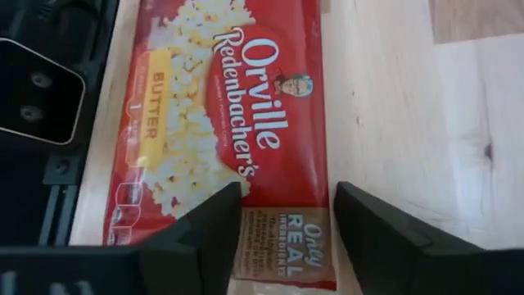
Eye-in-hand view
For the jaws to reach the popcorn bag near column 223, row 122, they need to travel 0.028 meters left, 0.028 meters up and 0.008 meters forward.
